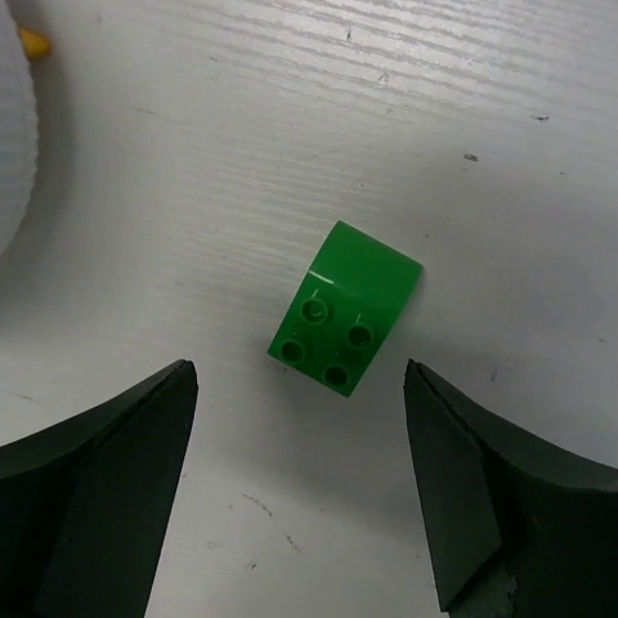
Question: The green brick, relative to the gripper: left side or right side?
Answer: right

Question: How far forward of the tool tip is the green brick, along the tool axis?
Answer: 2.2cm

